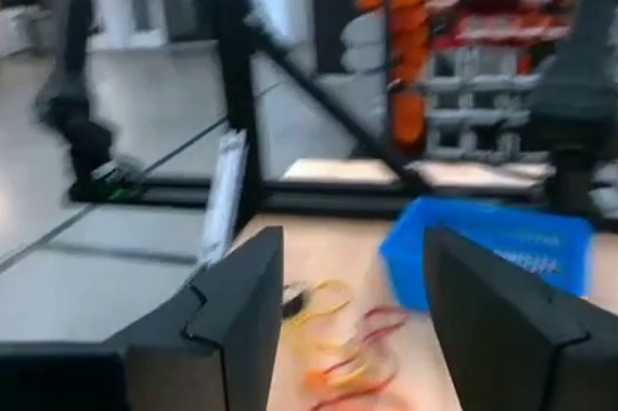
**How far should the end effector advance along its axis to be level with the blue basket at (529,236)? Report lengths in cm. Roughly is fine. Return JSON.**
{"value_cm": 29}

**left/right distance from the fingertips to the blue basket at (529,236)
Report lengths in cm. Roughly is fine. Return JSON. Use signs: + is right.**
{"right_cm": 19}

